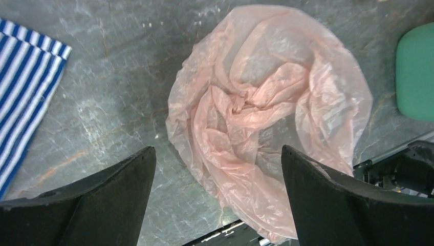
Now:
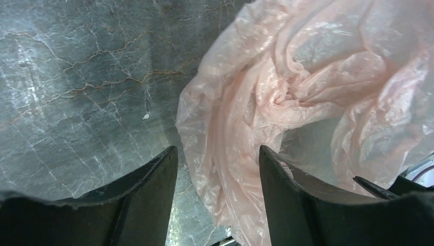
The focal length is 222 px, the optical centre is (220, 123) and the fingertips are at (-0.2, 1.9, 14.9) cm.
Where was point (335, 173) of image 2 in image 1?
[308, 152]
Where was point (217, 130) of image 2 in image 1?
[193, 137]
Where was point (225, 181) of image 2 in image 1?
[210, 169]
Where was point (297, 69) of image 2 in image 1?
[244, 88]
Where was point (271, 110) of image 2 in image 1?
[233, 118]
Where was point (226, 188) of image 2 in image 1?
[213, 175]
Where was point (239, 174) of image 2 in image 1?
[217, 162]
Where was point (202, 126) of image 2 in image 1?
[184, 137]
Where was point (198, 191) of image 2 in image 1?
[199, 182]
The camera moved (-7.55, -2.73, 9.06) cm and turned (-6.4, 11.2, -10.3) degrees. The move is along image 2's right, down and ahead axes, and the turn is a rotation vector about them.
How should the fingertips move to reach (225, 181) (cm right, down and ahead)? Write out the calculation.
Match in image 1: (210, 169)
Lens distortion: small
Corrected for the turn = (210, 169) rotated by (6.4, -11.2, 10.3) degrees = (160, 138)
Parallax in x = 160 - 225 = -65 px
Pixels from centre = 160 - 220 = -60 px
Depth = (focal length * move right - pixels from centre * move ahead) / parallax = (222 * (-7.55) - (-60) * 9.06) / (-65) = (-1676.1 - (-543.6)) / (-65) = -1132.5 / (-65) = 17.4 cm
Right of the camera = (x - centre x) * depth / focal length = (225 - 220) * 17.4 / 222 = 0.4 cm
Down from the camera = (y - centre y) * depth / focal length = (181 - 123) * 17.4 / 222 = 4.5 cm
Offset = (right, down, depth) - fingertips = (0.4, 4.5, 17.4) - (-0.2, 1.9, 14.9) = (0.6, 2.6, 2.5) cm
Between the fingers? no
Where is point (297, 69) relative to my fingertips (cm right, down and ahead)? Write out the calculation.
Match in image 1: (244, 88)
Lens distortion: small
Corrected for the turn = (244, 88) rotated by (6.4, -11.2, 10.3) degrees = (209, 63)
Parallax in x = 209 - 297 = -88 px
Pixels from centre = 209 - 220 = -11 px
Depth = (focal length * move right - pixels from centre * move ahead) / parallax = (222 * (-7.55) - (-11) * 9.06) / (-88) = (-1676.1 - (-99.66)) / (-88) = -1576.44 / (-88) = 17.9 cm
Right of the camera = (x - centre x) * depth / focal length = (297 - 220) * 17.9 / 222 = 6.2 cm
Down from the camera = (y - centre y) * depth / focal length = (69 - 123) * 17.9 / 222 = -4.4 cm
Offset = (right, down, depth) - fingertips = (6.2, -4.4, 17.9) - (-0.2, 1.9, 14.9) = (6.4, -6.3, 3.0) cm
Between the fingers? no
